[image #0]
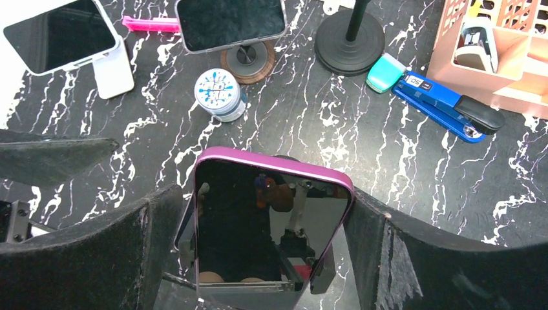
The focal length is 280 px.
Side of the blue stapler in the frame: right.
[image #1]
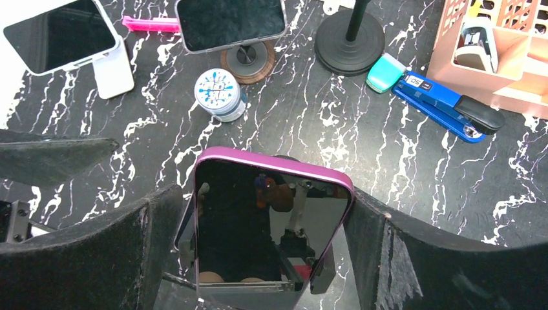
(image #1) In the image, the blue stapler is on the right.
